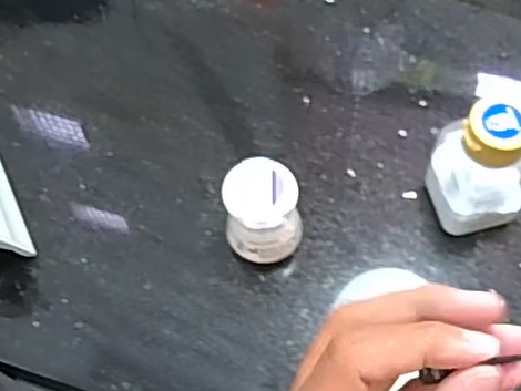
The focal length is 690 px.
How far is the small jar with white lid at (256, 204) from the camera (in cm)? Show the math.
Opposite edges: (261, 156), (261, 265)
Physical span: about 5.4 cm
Span in the image = 265 - 156 = 109 px
Depth = focal length * physical span / span in the image = 690 * 5.4 / 109 = 34.2 cm
